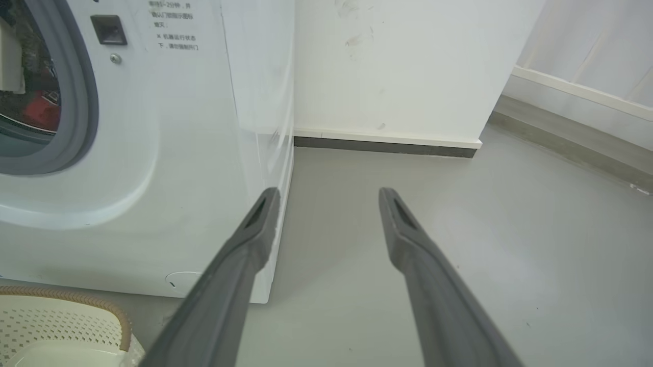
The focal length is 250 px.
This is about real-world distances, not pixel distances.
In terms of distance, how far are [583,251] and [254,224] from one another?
966 millimetres

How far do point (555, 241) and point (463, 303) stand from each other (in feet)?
2.93

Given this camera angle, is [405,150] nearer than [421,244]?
No

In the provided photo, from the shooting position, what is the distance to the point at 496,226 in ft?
2.35

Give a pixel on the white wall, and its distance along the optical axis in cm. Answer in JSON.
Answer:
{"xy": [398, 66], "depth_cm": 76.6}

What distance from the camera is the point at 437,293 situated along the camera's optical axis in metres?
0.07

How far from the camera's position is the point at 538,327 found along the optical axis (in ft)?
1.65

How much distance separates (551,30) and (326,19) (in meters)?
1.12

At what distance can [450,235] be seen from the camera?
2.234 feet

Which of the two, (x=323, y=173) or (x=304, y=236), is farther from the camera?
(x=323, y=173)

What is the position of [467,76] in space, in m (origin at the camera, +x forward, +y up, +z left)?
(0.773, 0.327, -0.445)

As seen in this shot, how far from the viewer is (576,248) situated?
0.67 m

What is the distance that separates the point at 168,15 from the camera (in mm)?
172

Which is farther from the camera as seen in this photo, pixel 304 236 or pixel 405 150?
pixel 405 150

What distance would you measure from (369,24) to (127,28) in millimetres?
663

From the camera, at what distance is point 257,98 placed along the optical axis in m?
0.30

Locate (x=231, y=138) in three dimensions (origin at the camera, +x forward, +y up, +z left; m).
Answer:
(0.238, 0.040, 0.089)

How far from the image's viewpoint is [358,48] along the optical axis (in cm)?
74.1
